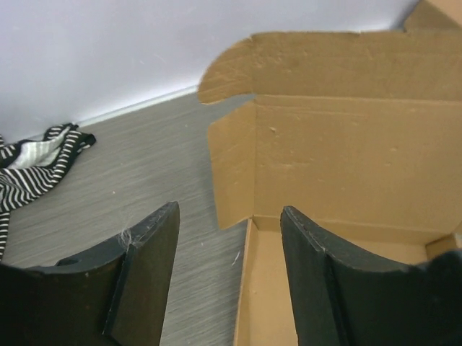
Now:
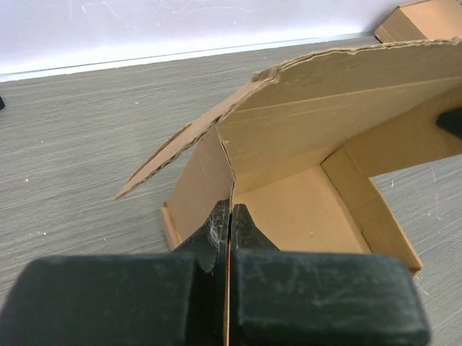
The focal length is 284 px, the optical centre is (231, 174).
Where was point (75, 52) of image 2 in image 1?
[139, 93]
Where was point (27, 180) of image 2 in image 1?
[114, 192]
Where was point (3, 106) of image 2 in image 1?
[95, 141]
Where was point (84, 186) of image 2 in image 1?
[152, 194]
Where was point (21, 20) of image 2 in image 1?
[102, 79]
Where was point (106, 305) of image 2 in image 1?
on the gripper
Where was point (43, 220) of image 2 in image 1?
[126, 220]
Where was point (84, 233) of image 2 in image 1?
hidden
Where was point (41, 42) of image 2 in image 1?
[116, 91]
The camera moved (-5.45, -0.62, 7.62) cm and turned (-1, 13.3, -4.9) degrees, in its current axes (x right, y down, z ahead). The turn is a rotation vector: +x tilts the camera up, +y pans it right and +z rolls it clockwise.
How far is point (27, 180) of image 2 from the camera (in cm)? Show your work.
Same point in image 1: (114, 192)
Lens distortion: small
With the camera's turn undone = (114, 192) rotated by (1, -13.3, 4.9) degrees = (26, 175)
Parallax in y = 175 − 180 = -5 px, too small to triangulate
Estimated depth ≈ 33.9 cm
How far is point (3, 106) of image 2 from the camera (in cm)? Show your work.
Same point in image 1: (95, 141)
Lens distortion: small
With the camera's turn undone = (95, 141) rotated by (1, -13.3, 4.9) degrees = (6, 114)
Parallax in y = 114 − 106 = 8 px, too small to triangulate
Estimated depth ≈ 36.7 cm
